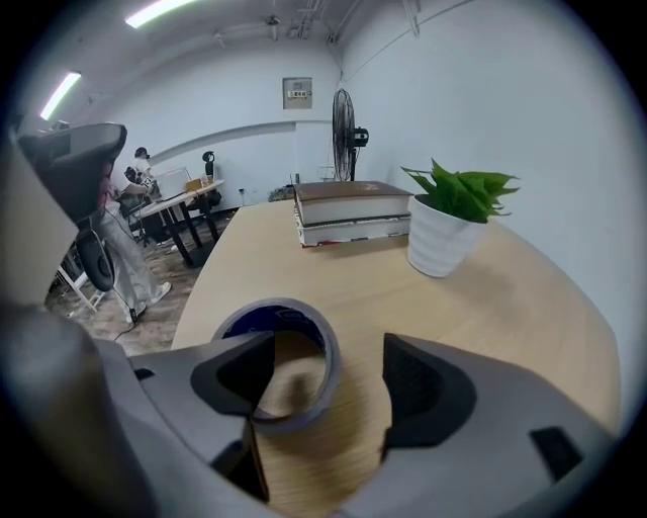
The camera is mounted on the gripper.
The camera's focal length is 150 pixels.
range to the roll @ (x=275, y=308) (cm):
12
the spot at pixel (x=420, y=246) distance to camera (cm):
19
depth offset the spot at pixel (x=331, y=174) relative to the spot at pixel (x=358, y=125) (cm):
98
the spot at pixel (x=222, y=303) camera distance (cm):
17
